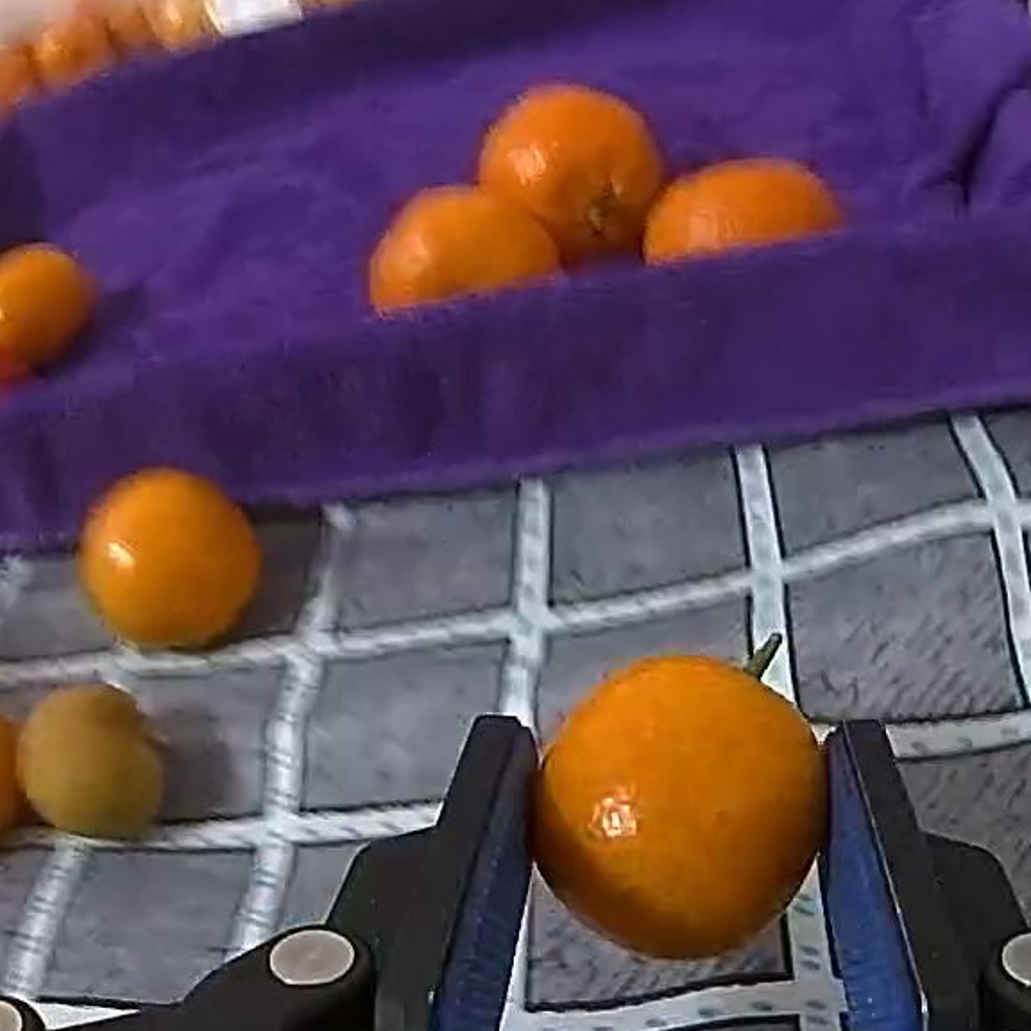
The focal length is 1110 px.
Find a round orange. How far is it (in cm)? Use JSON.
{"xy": [681, 790], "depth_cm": 10.4}
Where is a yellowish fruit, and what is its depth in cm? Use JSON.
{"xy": [85, 741], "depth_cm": 16.1}
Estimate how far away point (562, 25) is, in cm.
35.1
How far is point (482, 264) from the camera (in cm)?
21.3
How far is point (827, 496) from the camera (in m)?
0.20
